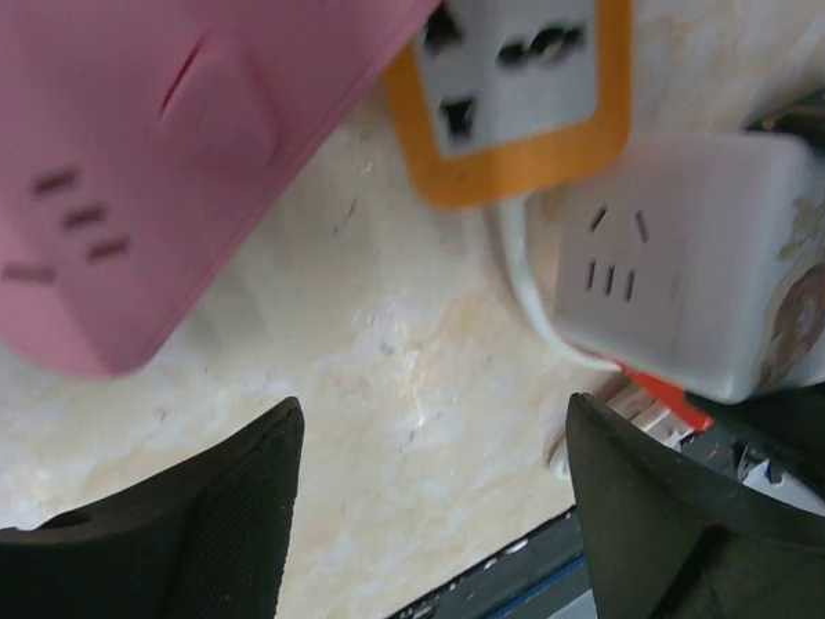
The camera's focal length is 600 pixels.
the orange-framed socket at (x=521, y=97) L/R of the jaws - Right
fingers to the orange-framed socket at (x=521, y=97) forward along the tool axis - 3 centimetres
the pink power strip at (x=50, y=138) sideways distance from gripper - Left 6 centimetres
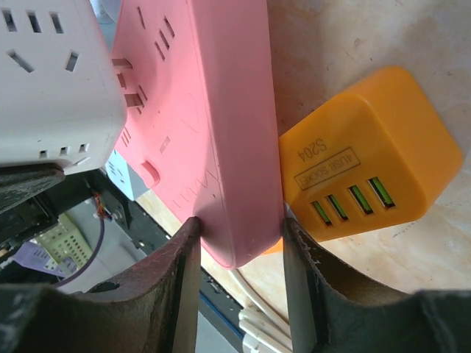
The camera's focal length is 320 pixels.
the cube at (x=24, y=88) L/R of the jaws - Left
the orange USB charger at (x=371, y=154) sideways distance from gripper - Right 4 centimetres
